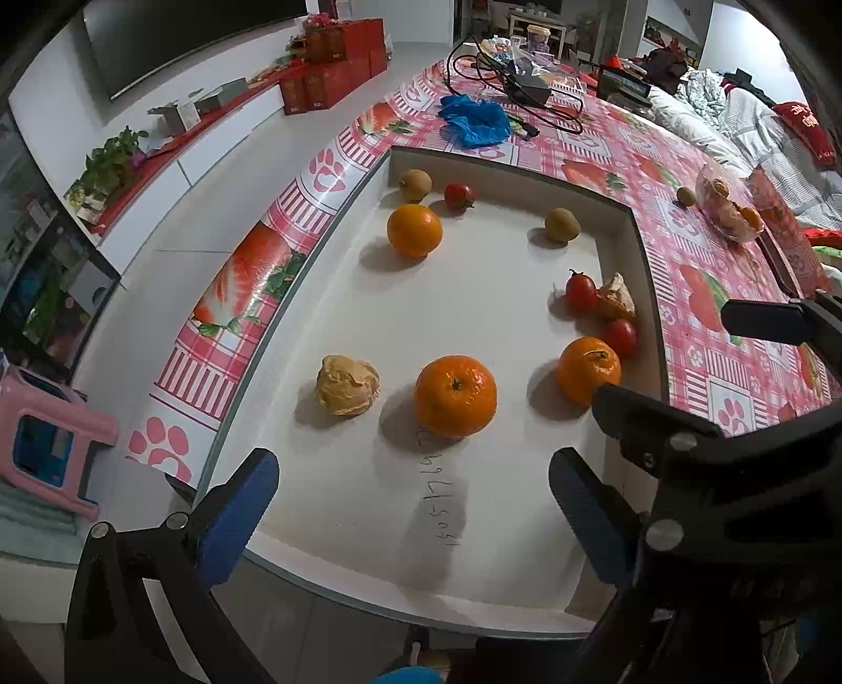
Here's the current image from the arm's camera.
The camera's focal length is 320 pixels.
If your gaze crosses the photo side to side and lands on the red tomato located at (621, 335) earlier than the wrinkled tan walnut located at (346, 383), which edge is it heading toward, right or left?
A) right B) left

B

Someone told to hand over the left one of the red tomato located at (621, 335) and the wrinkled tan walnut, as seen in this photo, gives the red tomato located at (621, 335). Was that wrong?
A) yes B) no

A

